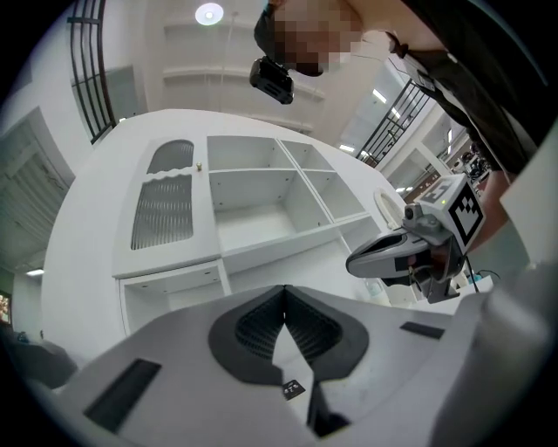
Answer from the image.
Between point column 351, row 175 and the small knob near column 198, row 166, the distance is one hundred fifty centimetres.
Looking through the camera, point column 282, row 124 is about four hundred twenty-one centimetres away.
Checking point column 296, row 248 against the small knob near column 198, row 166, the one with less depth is the small knob near column 198, row 166.
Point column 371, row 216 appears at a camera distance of sixty centimetres.
